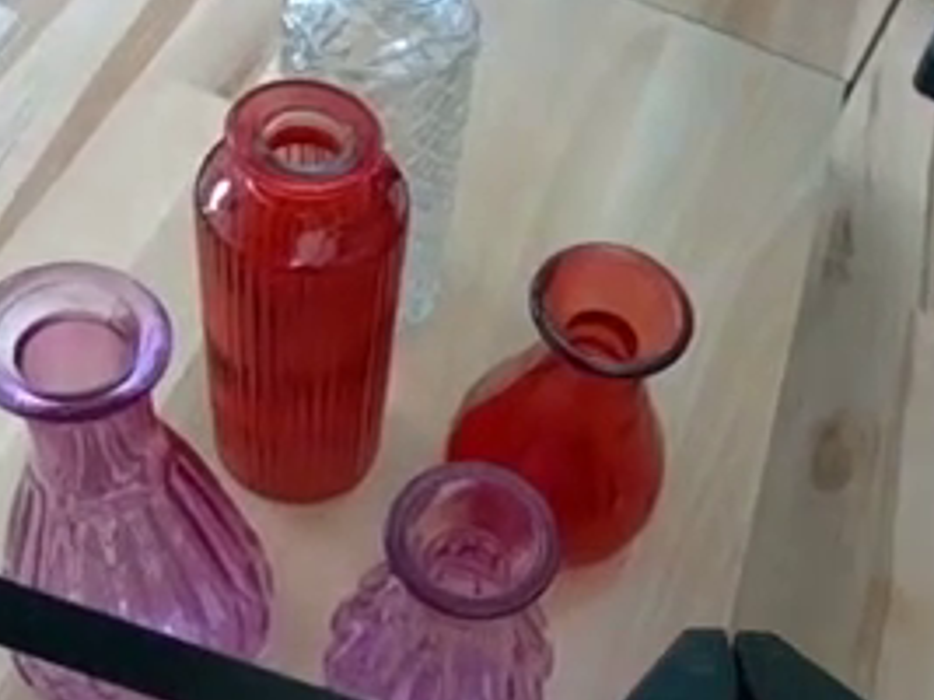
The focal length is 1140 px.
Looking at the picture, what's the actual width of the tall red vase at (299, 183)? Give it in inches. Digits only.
1.8
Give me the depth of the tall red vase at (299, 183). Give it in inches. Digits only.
10.0
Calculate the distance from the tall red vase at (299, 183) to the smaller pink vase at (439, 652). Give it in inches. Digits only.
4.3
